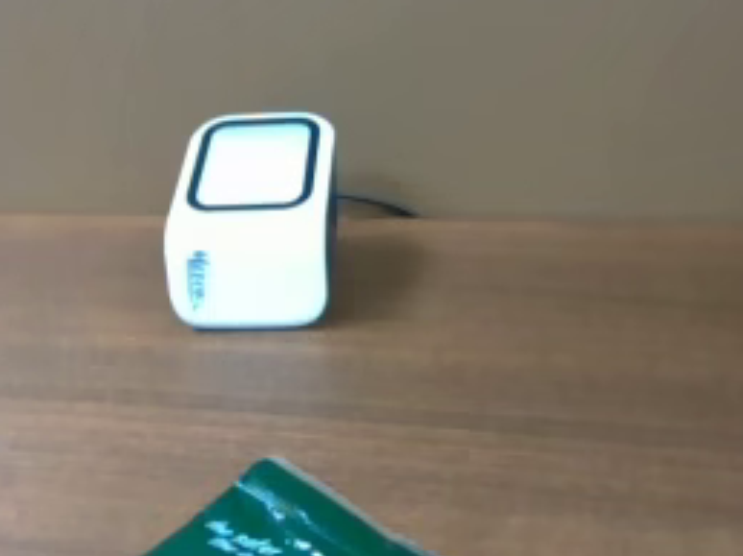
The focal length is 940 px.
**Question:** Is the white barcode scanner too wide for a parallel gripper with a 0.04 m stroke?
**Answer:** Yes

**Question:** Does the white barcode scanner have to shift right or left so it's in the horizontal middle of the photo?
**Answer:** Right

